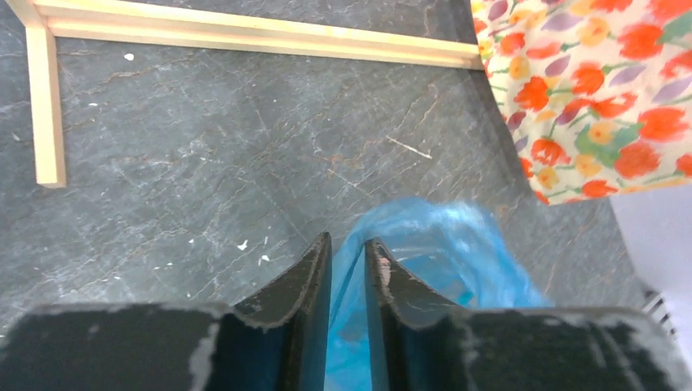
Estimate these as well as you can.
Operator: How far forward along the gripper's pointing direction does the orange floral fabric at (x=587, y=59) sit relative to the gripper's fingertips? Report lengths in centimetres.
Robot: 26.8 cm ahead.
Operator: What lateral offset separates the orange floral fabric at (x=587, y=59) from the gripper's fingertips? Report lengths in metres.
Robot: Roughly 0.255 m to the right for the orange floral fabric at (x=587, y=59).
